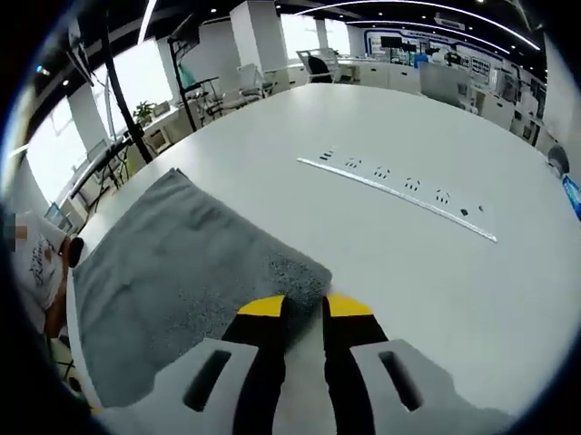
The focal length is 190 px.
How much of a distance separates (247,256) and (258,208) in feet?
0.234

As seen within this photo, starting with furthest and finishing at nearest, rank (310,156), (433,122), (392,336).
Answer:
1. (433,122)
2. (310,156)
3. (392,336)

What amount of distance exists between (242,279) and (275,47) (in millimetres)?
4684

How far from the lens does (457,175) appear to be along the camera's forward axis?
202mm

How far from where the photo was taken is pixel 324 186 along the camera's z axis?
0.729 ft

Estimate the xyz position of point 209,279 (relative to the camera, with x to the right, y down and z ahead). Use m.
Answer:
(-0.080, 0.060, 0.146)

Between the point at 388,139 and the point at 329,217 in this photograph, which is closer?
the point at 329,217

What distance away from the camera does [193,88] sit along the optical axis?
4.028 feet

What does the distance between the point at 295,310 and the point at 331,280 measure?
4.0 cm

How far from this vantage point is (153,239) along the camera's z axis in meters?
0.195

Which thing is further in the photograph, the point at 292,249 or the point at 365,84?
the point at 365,84

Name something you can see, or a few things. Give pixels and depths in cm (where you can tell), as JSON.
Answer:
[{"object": "person", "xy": [41, 262]}, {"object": "long white socket strip", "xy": [399, 195], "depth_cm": 19.4}, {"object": "towel", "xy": [182, 273], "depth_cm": 15.5}]

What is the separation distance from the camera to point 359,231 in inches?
6.72

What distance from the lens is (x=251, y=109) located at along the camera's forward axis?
557 mm

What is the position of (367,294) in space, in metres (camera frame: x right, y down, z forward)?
(0.051, 0.064, 0.129)

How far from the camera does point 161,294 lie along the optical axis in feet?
0.461

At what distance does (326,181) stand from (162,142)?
13.772ft

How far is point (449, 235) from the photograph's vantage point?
0.481 ft
